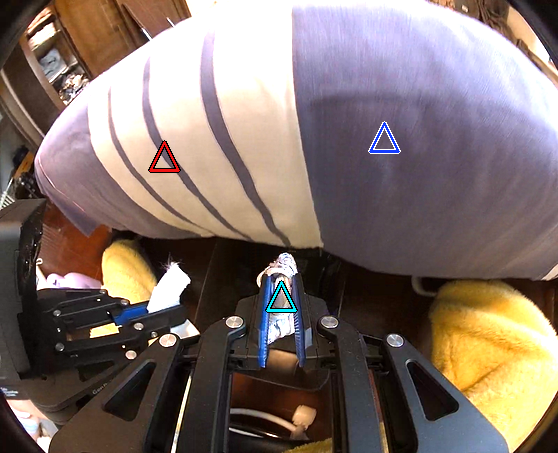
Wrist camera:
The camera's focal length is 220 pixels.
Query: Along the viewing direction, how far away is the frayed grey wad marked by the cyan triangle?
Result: 11.6 centimeters.
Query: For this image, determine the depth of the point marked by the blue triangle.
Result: 8.7 centimeters.
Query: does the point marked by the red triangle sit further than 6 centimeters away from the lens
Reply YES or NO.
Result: YES.
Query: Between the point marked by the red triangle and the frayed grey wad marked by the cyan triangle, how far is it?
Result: 12.7 centimeters.
